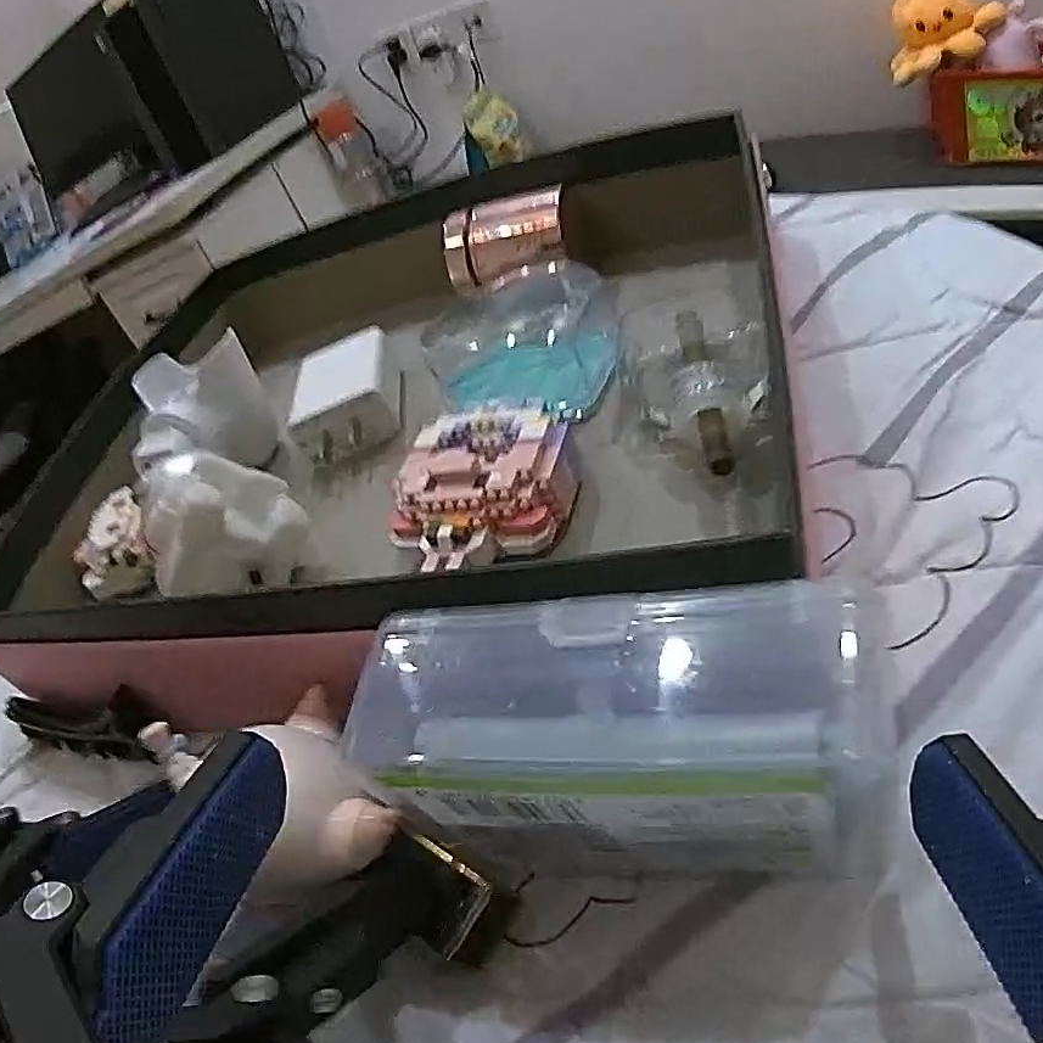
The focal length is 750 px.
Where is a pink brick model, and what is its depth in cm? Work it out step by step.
Position in the image: (488, 482)
Edges: (396, 502), (572, 468)
Apparent size = √((572 - 396)² + (502 - 468)²) = 179 px
Actual size ≈ 5.0 cm
Distance = focal length · actual size / apparent size = 750 · 5.0 / 179 = 20.9 cm
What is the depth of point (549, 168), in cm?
29.5
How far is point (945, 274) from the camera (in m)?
0.24
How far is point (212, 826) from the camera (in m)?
0.08
